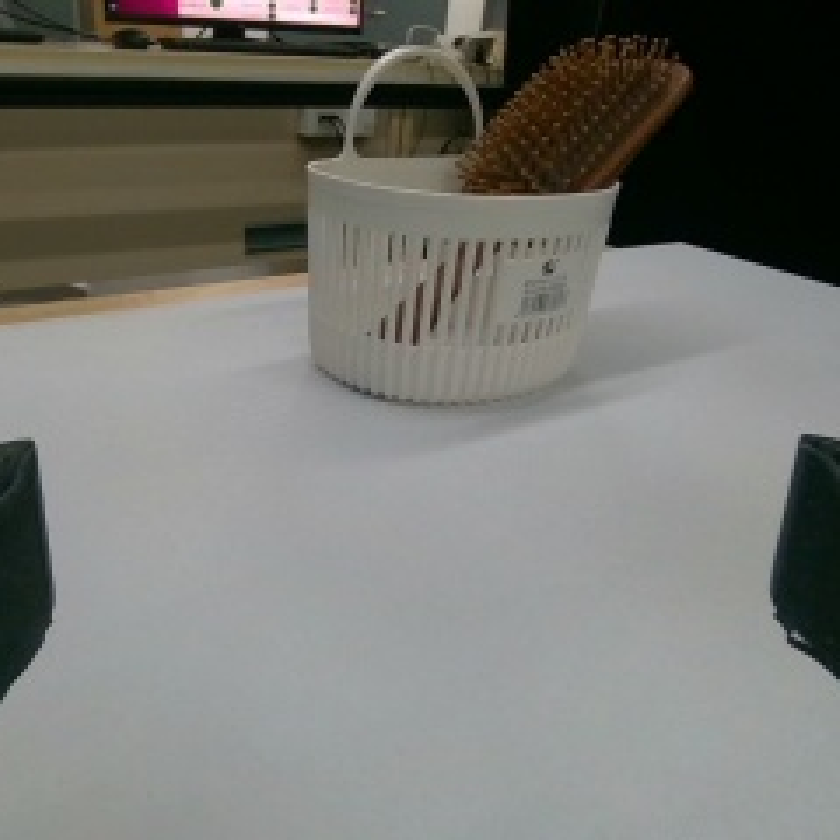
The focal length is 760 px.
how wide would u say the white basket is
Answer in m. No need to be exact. Approximately 0.10 m
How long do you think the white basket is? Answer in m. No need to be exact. Approximately 0.14 m
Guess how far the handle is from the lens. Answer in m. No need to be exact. Approximately 0.39 m
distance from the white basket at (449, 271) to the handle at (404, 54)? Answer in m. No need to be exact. Approximately 0.14 m
